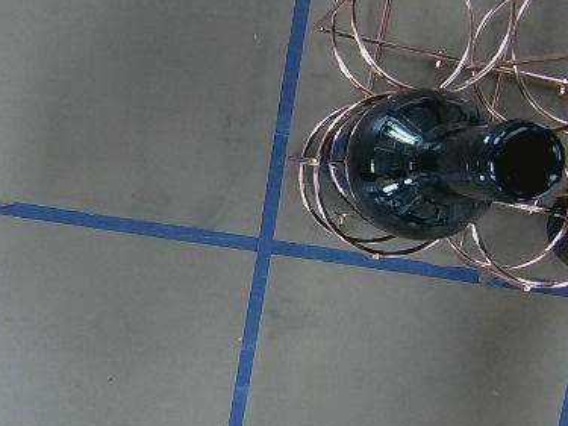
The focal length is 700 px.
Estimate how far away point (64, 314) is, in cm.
48.6
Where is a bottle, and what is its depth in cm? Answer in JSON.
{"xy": [418, 162], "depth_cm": 30.9}
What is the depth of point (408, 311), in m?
0.49
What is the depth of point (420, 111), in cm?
32.2
